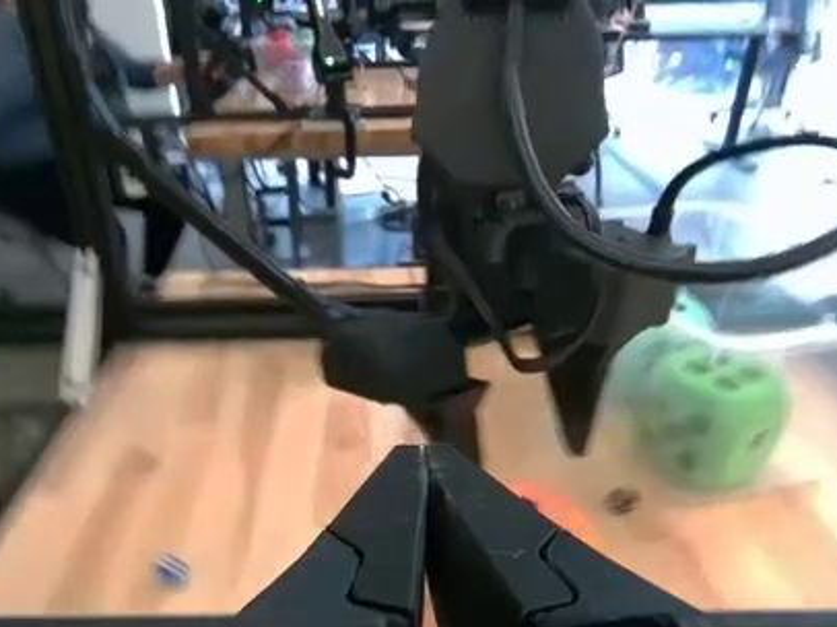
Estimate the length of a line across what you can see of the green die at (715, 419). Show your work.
Physical span ~ 9.3 cm
Opposite edges: (648, 386), (772, 448)
Span in pixels = sqrt((772 - 648)**2 + (448 - 386)**2) = 139 px
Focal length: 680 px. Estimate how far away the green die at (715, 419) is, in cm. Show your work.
Distance = focal length * physical span / span in pixels = 680 * 9.3 / 139 = 45.5 cm
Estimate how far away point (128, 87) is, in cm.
178.6
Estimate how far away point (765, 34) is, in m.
3.673
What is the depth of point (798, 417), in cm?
45.7
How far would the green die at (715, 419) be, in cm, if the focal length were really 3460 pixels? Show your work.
Distance = focal length * physical span / span in pixels = 3460 * 9.3 / 139 = 231.5 cm
